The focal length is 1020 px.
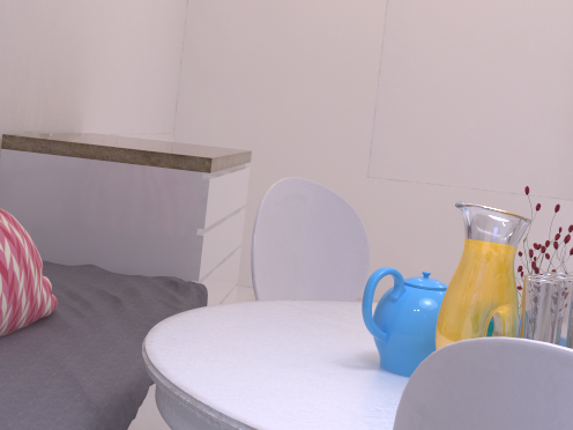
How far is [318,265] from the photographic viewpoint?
2.52 metres

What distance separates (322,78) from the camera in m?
5.95

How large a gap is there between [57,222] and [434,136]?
11.2 ft

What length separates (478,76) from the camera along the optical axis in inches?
237

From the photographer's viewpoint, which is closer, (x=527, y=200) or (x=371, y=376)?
(x=371, y=376)

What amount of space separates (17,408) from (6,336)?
0.46 meters

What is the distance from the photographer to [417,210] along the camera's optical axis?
5.97 m

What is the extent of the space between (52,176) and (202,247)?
1.66 ft

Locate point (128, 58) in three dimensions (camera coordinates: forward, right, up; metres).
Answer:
(4.71, -0.73, 0.73)

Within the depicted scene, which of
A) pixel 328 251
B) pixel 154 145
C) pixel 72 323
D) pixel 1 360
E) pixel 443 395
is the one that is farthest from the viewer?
pixel 154 145

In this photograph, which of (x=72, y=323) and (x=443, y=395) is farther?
(x=72, y=323)

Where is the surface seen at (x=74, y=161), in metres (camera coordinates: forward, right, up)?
(3.04, -0.64, 0.16)

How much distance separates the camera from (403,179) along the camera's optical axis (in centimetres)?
610

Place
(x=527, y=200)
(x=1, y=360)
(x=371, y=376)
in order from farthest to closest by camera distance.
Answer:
(x=527, y=200), (x=1, y=360), (x=371, y=376)

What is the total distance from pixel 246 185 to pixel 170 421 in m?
2.64

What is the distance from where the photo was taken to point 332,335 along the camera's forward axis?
1.73 metres

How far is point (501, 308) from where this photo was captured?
1.35 metres

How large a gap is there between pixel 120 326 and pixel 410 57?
4077 millimetres

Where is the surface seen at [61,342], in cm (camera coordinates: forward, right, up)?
(206, -45, -26)

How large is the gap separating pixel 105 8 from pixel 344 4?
2.05 metres

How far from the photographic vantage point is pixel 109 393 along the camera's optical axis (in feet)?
5.76

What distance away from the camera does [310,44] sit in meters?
5.94

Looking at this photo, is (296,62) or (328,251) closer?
(328,251)
